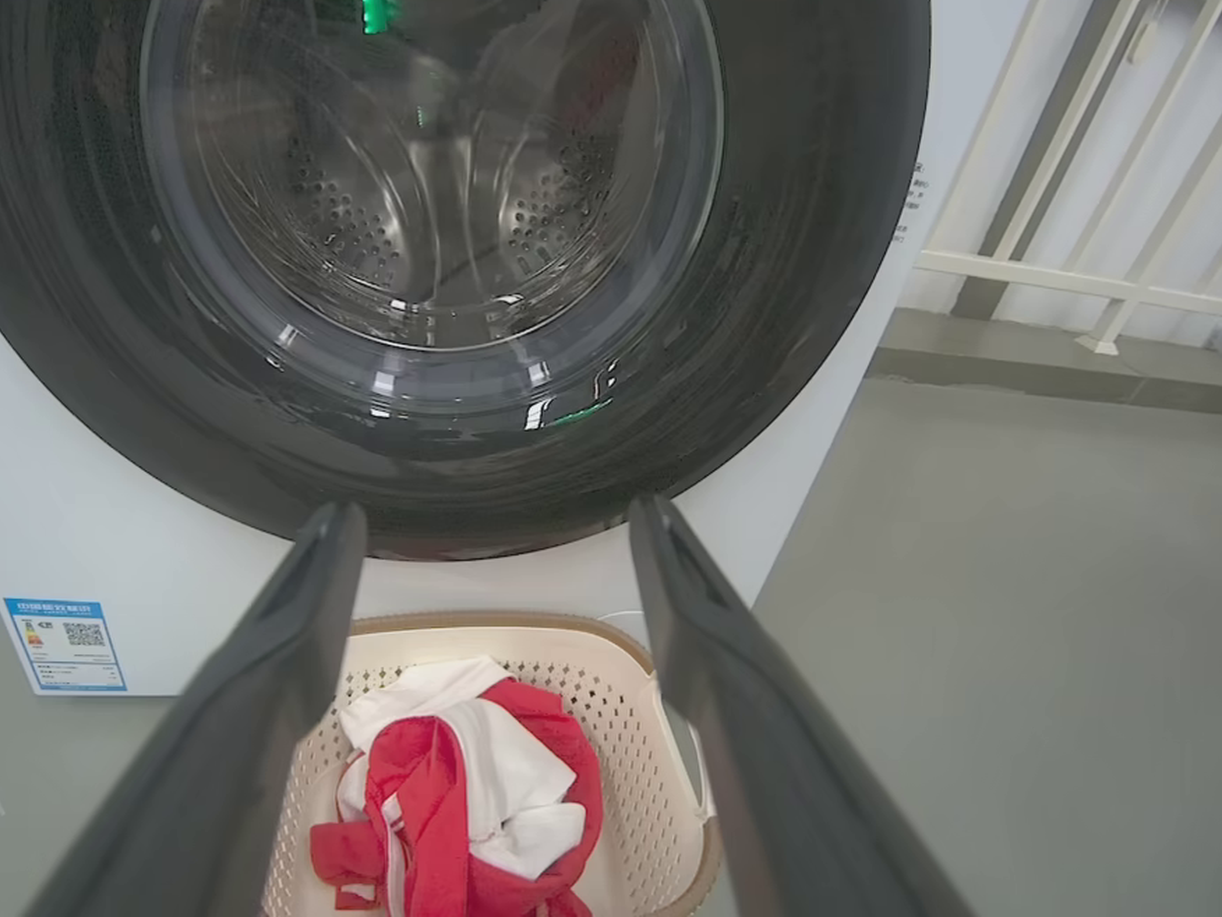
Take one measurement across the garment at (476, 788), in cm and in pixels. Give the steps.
Actual size ≈ 19.0 cm
Endpoints: (341, 788), (599, 788)
Apparent size = 599 - 341 = 258 px
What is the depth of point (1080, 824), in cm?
63.4
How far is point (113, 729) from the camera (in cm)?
56.8
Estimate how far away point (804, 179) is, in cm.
35.7
